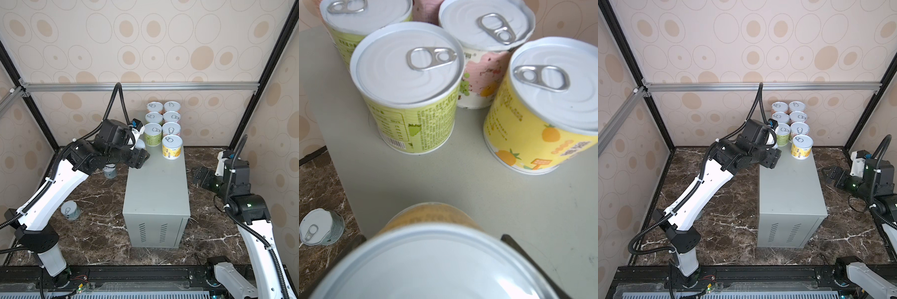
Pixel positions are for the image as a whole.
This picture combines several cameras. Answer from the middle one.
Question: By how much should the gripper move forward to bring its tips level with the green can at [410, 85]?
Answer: 4.8 cm

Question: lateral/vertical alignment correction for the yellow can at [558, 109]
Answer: Right: 7.3 cm and up: 6.4 cm

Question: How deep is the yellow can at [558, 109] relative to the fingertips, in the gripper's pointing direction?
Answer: 3.3 cm

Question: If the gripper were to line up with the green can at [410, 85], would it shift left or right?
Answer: Left

